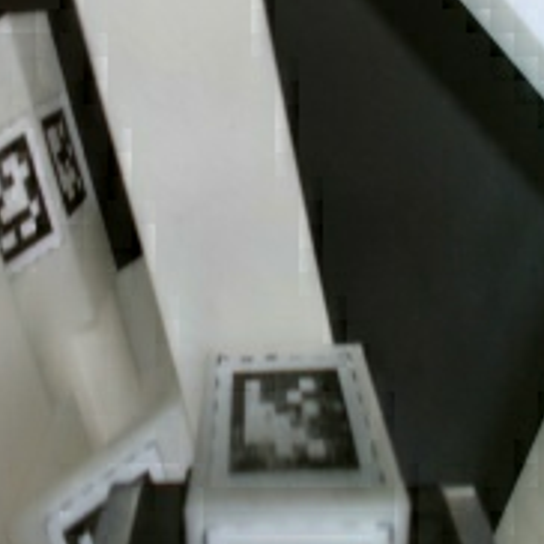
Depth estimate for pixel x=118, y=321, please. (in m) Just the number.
0.189
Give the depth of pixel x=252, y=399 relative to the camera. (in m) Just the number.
0.077
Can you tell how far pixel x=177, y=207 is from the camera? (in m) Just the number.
0.090
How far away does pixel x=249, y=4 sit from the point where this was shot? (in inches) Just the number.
3.3
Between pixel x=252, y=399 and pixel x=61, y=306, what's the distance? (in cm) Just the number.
12.2
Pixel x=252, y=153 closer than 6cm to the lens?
No.
